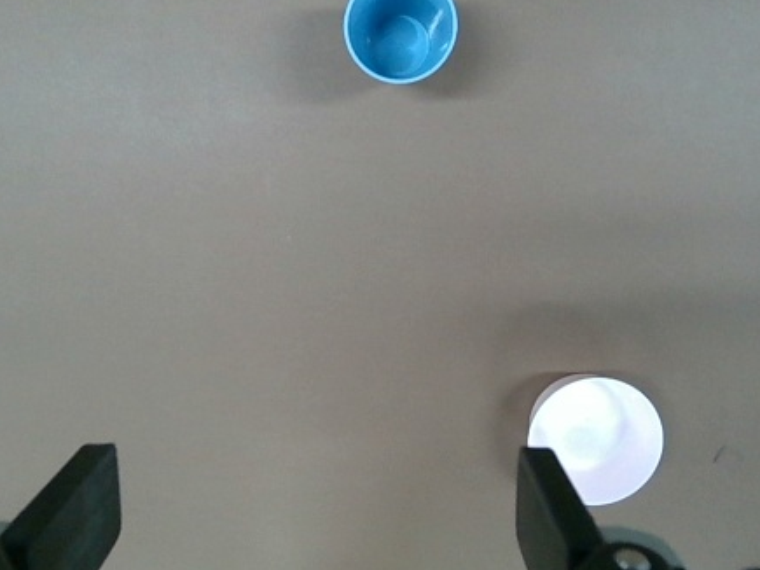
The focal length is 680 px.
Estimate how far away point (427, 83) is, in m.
0.600
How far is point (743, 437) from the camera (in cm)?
63.0
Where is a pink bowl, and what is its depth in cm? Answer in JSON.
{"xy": [594, 436], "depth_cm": 62.2}
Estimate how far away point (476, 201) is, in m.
0.611
